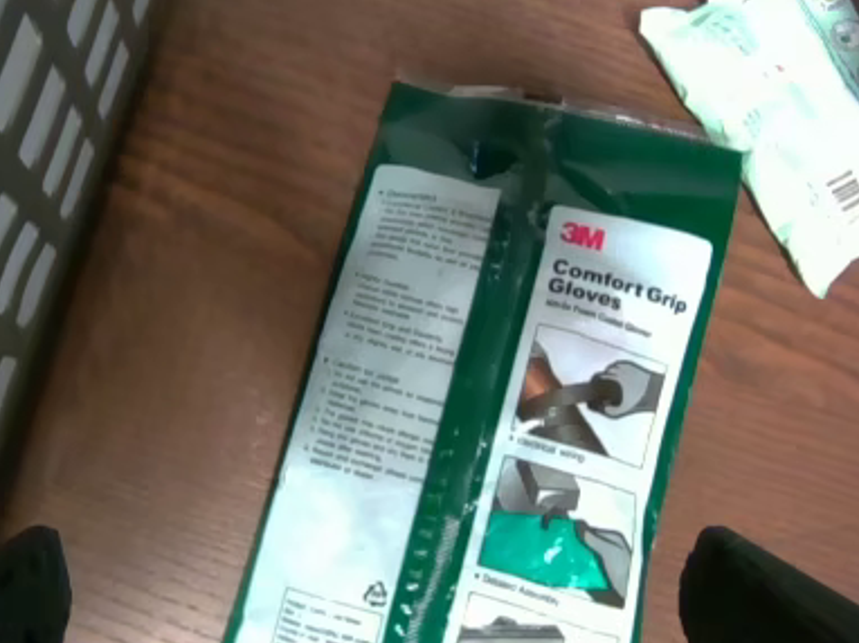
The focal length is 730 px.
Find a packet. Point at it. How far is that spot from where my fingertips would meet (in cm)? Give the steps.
Where the fingertips would meet: at (362, 568), depth ≈ 9.5 cm
Packet: at (446, 574), depth ≈ 24.5 cm
Forward = object depth − fingertip depth = 24.5 − 9.5 = 15.0 cm
Right of the fingertips ≈ 2.7 cm
Down from the fingertips ≈ 5.5 cm
Straight-line distance = √(forward² + right² + down²) = √(15.0² + 2.7² + 5.5²) = 16.2 cm
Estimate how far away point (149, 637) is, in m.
0.25
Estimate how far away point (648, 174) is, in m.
0.27
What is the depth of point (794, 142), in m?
0.28
